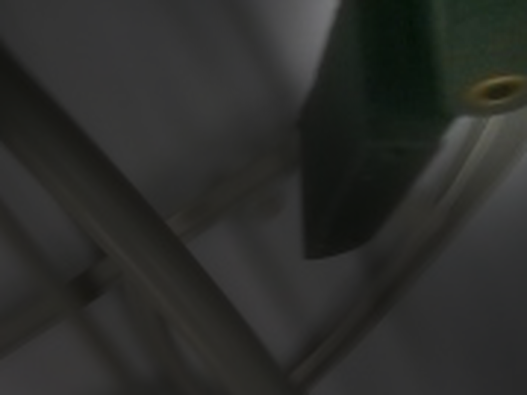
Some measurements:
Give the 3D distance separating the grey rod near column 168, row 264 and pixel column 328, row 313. roughly 147 millimetres
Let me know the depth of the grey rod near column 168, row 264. Approximately 106 millimetres.
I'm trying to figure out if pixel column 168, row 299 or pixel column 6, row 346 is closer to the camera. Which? Pixel column 168, row 299 sits closer.
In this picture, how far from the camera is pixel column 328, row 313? Somewhere near 243 millimetres.
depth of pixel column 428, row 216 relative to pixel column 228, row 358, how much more Around 108 millimetres, I think.
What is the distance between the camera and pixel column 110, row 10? 197 millimetres from the camera.
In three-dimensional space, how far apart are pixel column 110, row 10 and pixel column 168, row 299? Estimated: 120 millimetres.
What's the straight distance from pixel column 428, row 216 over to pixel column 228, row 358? My estimate is 126 millimetres.
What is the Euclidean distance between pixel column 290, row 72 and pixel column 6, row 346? Somewhere around 138 millimetres.
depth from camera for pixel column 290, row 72 210 millimetres or so.
